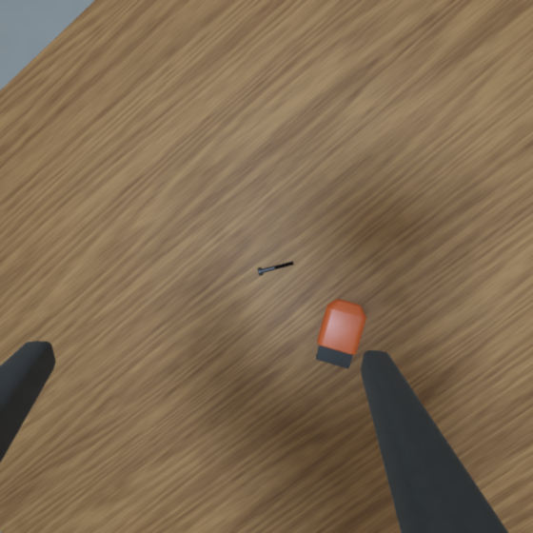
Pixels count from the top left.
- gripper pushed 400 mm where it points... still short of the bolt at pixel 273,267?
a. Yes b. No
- b
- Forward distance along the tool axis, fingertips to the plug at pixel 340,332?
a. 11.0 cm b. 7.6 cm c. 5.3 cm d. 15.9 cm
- d
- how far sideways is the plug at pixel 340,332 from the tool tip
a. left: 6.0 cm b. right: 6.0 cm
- b
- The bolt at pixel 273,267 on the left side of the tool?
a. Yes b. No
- b
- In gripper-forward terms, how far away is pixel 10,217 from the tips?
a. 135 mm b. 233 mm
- b
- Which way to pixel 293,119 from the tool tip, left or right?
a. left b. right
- b
